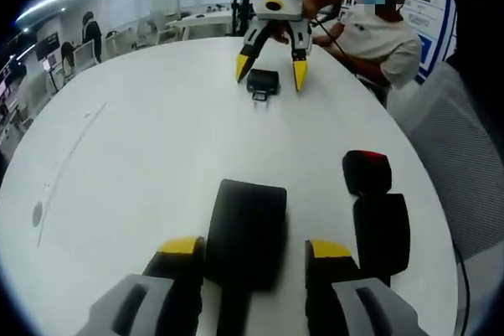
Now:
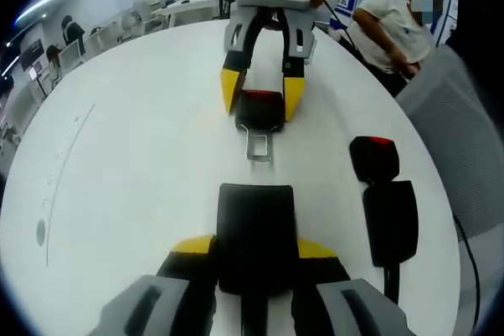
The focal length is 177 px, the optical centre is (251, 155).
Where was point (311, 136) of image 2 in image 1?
[306, 149]
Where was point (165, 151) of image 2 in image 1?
[168, 153]
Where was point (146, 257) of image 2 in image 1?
[138, 247]
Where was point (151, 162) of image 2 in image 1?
[154, 161]
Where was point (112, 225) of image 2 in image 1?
[110, 215]
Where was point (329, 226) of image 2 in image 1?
[318, 234]
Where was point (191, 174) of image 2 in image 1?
[190, 176]
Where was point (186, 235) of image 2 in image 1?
[179, 230]
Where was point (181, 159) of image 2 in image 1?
[182, 162]
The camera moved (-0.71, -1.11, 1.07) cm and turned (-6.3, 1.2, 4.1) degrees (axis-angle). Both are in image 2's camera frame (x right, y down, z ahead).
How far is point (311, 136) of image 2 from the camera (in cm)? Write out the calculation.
Match in image 1: (306, 149)
Lens distortion: small
Corrected for the turn = (306, 149) rotated by (6.3, -1.2, -4.1) degrees = (301, 126)
Parallax in x = 301 − 311 = -10 px
Pixels from centre = 301 − 251 = 50 px
Depth = (focal length × move right − pixels from centre × move ahead) / parallax = (177 × (-0.71) − 50 × 1.07) / (-10) = (-125.67 − 53.5) / (-10) = -179.17 / (-10) = 17.9 cm
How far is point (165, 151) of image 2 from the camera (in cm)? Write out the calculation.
Match in image 1: (168, 153)
Lens distortion: too large to triangulate
Estimated depth ≈ 16.9 cm
